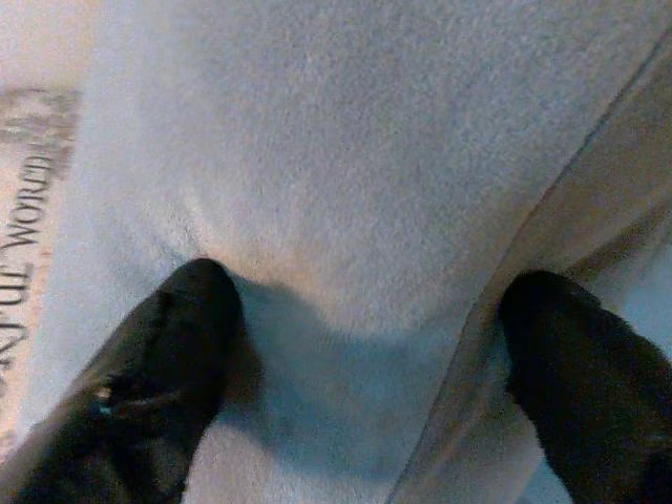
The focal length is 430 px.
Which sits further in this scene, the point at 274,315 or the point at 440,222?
the point at 274,315

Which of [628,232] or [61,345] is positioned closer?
[628,232]

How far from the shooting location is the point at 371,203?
0.066m

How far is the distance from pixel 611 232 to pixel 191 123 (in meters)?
0.085

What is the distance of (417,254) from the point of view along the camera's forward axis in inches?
2.70

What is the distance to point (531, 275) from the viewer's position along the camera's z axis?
8.4cm

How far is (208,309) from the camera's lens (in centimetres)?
7.8

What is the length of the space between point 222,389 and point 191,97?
0.053m

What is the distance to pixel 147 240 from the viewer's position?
0.313 feet

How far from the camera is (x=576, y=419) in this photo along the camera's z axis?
0.073m

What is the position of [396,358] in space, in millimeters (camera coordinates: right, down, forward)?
(12, 21, 80)

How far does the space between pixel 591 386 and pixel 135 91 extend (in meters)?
0.099

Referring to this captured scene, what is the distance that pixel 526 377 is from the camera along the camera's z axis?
0.083 meters

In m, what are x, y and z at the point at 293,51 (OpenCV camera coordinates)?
(-0.006, -0.030, 0.063)

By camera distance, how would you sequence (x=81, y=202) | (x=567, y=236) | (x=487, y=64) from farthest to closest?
(x=81, y=202), (x=567, y=236), (x=487, y=64)

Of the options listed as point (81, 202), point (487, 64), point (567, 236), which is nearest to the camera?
point (487, 64)

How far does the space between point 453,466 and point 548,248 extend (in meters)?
0.056

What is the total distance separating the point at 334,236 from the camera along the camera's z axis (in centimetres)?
7.0

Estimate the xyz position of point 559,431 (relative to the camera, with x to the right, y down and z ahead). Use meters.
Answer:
(0.040, 0.033, 0.076)

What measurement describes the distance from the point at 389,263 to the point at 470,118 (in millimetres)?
25

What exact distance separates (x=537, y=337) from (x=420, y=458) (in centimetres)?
3.8

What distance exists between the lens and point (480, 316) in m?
0.081
